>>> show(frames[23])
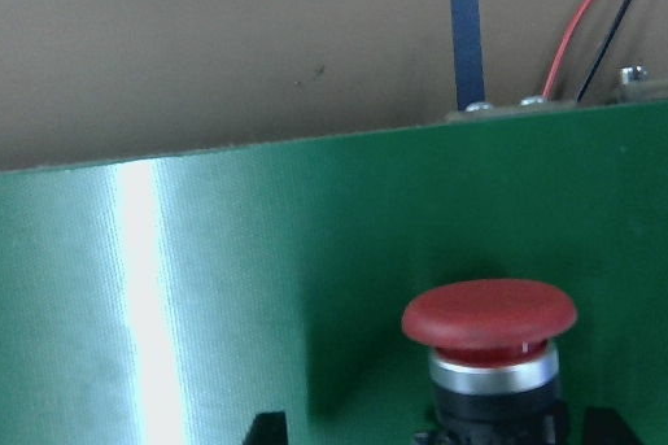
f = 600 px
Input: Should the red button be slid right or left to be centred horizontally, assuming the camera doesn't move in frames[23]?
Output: left
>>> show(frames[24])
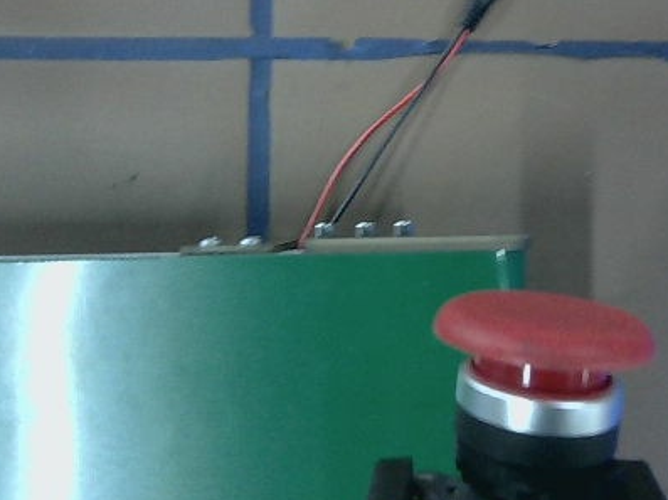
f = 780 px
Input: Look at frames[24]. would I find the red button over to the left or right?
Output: right
